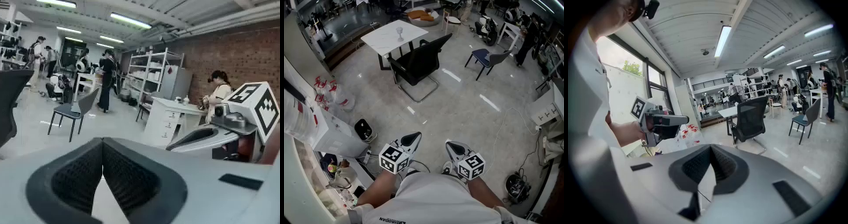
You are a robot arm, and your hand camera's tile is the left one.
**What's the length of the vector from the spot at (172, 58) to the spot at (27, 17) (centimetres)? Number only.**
540.5

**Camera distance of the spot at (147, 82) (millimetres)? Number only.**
4637

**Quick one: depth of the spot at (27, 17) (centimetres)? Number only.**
279.8

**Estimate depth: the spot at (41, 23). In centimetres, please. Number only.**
320.2

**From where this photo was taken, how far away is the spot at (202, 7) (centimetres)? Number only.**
243.6

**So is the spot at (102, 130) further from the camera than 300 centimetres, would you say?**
no

